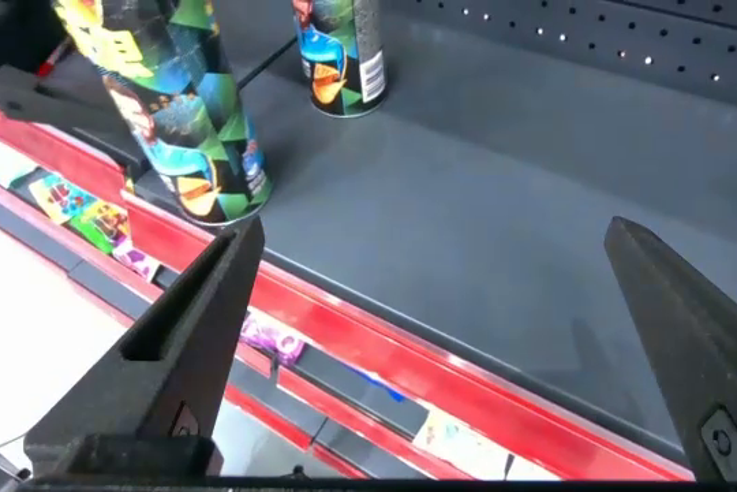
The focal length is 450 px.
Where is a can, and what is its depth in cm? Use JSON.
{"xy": [149, 40], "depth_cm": 19.2}
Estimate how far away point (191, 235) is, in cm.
30.5
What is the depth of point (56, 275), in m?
1.293
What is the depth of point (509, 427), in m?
0.239
